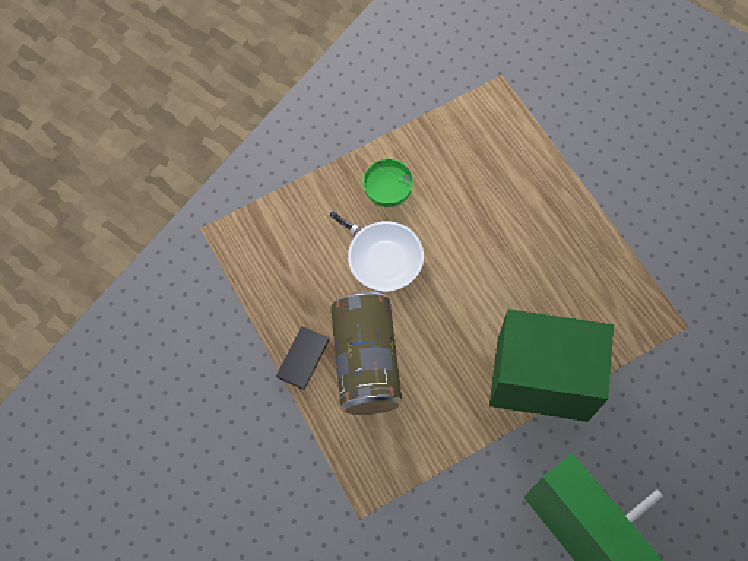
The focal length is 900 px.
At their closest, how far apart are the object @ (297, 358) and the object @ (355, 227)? 12 cm.
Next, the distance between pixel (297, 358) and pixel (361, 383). 10 cm.
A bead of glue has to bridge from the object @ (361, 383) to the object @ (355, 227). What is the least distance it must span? 9 cm.
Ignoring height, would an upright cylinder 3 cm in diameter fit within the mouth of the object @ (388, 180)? Yes.
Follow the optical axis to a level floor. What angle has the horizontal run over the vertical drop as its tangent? 21 degrees.
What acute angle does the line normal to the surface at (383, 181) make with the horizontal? 90 degrees.
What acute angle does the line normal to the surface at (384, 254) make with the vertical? 0 degrees.
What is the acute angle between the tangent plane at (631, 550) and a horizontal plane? 0 degrees.
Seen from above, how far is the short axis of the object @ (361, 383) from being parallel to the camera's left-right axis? 3 degrees.
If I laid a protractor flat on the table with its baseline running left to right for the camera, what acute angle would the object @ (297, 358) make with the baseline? 65 degrees.
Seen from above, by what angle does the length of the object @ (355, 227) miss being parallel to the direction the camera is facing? 50 degrees.
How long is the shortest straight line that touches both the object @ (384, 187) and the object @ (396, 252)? 2 cm.
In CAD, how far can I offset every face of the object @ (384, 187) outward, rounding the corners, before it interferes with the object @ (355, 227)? 3 cm.
